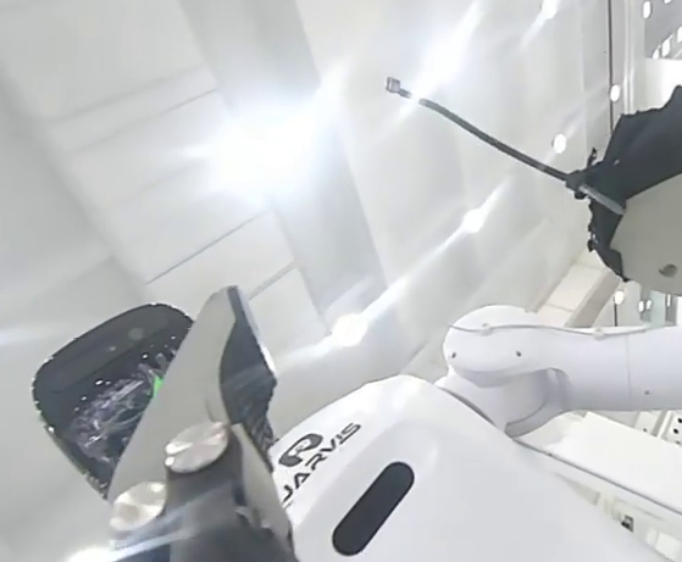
Q1. Can you tell how far the point at (342, 532) is from the camera? Round it. Answer in a sentence.
A1. Its depth is about 38 centimeters.

Q2. Which is nearer to us in this shot, the point at (620, 376) or the point at (23, 321)? Tell me briefly.
A2. the point at (620, 376)

Q3. Need to know how much deeper the point at (299, 321) is than the point at (45, 182). Round it. Tell me briefly.
A3. 110 centimeters more distance.

Q4. The point at (204, 157) closer than 400 centimeters to the lens? True or false?
A4. false

Q5. What depth would a depth sensor at the camera report for the point at (136, 101)? Round it. Answer in a sentence.
A5. It's about 483 centimeters away.

Q6. Based on this photo, what's the distance between the point at (136, 101) and the point at (23, 321)? Round it. Answer in a sentence.
A6. It's about 191 centimeters.

Q7. For the log: distance between the point at (299, 321) and the point at (620, 376)? Round it. Answer in a sentence.
A7. My estimate is 563 centimeters.

